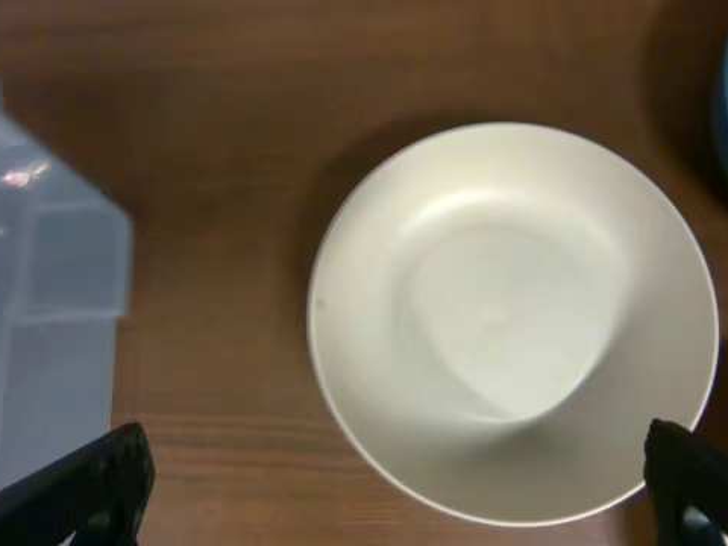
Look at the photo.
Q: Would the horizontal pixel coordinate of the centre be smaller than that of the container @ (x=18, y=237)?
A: No.
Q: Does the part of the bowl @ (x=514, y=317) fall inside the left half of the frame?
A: No.
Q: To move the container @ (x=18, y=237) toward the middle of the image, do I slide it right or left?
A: Right.
